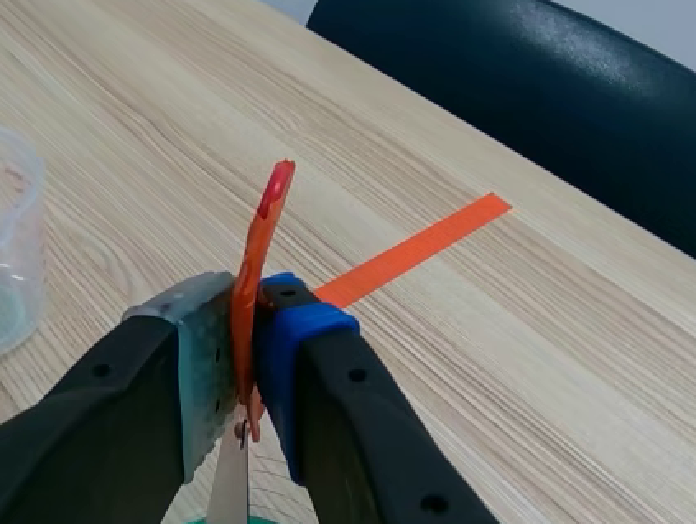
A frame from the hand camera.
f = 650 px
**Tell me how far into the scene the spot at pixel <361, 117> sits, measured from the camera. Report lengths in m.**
It's 0.519 m away.

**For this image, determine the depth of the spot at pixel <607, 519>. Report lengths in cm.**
Estimated at 29.5 cm.

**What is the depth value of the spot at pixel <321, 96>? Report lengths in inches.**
The spot at pixel <321, 96> sits about 21.0 in away.

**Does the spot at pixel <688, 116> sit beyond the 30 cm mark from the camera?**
yep

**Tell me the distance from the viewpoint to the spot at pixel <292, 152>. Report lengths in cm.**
46.8 cm.

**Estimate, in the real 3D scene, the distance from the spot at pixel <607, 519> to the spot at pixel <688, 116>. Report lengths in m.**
roughly 0.321 m

